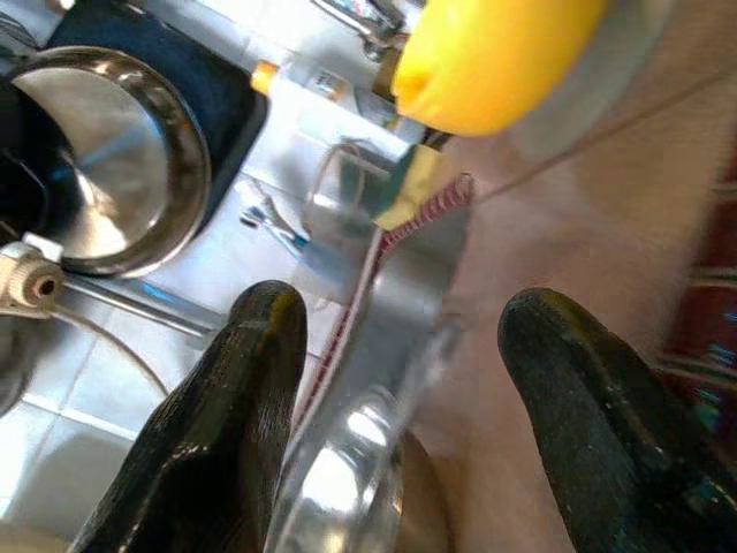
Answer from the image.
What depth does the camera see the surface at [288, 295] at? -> 9.7 centimetres
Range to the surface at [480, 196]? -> 26.5 centimetres
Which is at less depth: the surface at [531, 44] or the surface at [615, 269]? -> the surface at [615, 269]
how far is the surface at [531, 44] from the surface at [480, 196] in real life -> 11.6 centimetres
